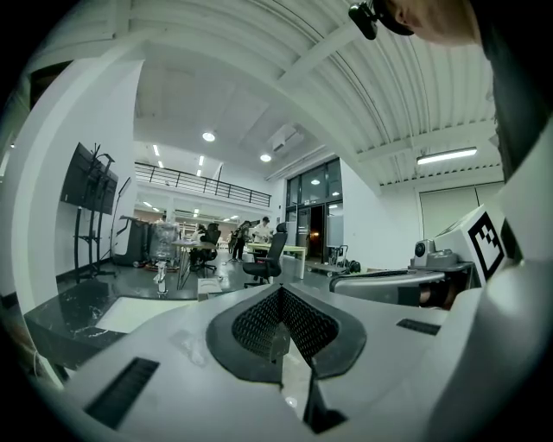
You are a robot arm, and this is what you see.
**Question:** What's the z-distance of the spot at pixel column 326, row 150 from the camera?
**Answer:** Roughly 468cm.

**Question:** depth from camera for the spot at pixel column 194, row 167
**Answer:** Around 656cm.

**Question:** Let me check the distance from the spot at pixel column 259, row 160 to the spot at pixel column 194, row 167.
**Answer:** approx 386cm

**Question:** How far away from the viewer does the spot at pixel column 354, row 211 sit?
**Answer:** That's 374cm.

